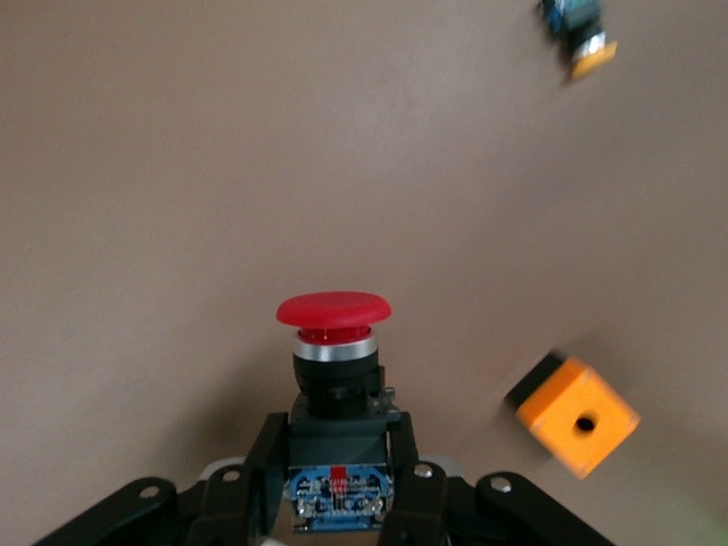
Q1. Which is nearest the camera out of the surface at (631,523) and the surface at (5,265)?
A. the surface at (631,523) B. the surface at (5,265)
A1. B.

Q2. How far away from the viewer does the orange box @ (575,416) sit?
A. 4 inches B. 8 inches C. 31 inches D. 16 inches
A2. D.

Q3. Relative to the camera, is the surface at (110,497) nearer than the surface at (215,150)?
A. No B. Yes
A3. B.

Q4. Find the distance between the surface at (505,258) and the camera.
A. 17 inches B. 4 inches C. 9 inches
A4. A.

Q5. Give me the depth of the surface at (598,425).
A. 16 inches B. 8 inches
A5. A.

Q6. Check whether the distance from the camera to the surface at (435,222) is below 9.5 inches.
A. Yes B. No
A6. B.

Q7. I'd like to know the distance between the orange box @ (575,416) and the surface at (110,497).
A. 15 inches B. 7 inches C. 33 inches D. 71 inches
A7. A.

